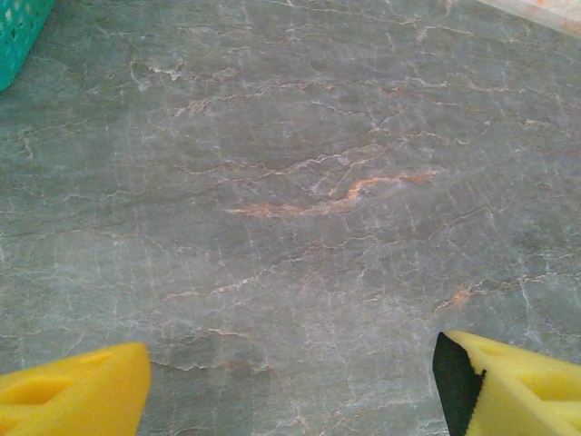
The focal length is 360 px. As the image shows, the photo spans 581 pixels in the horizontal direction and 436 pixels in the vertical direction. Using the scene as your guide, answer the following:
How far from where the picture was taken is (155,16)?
282 mm

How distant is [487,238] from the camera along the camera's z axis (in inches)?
11.48

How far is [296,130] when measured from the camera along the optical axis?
0.919ft

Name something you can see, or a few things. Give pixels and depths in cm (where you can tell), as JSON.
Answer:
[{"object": "teal basket", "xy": [18, 32], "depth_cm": 21.9}, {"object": "pale strip", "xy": [545, 9]}]

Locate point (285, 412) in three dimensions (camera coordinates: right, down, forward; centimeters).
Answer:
(0.0, 11.6, 21.2)

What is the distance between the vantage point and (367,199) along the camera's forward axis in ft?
0.904

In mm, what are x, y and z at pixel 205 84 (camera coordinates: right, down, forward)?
(-62, -104, 273)

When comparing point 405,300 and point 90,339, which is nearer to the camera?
point 90,339

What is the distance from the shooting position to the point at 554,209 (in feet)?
1.058

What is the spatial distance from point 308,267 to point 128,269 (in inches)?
4.52

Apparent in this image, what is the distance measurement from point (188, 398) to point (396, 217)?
19.0 centimetres

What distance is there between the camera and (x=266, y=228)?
0.247 m

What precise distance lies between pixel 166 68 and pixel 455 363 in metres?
0.271

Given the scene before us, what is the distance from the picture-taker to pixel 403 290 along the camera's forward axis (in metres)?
0.257

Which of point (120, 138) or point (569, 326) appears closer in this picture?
point (120, 138)

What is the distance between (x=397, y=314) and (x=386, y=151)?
132 mm

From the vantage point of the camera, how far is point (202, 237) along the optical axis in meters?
0.234

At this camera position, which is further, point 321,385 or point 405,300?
point 405,300
